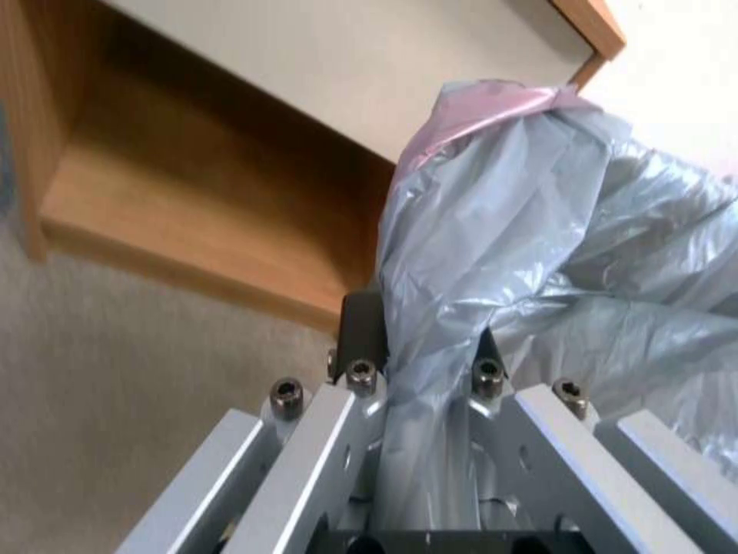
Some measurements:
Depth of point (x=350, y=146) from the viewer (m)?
Its depth is about 0.672 m.

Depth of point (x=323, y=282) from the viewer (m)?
Its depth is about 0.524 m.

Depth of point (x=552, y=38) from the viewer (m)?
Its depth is about 0.267 m.

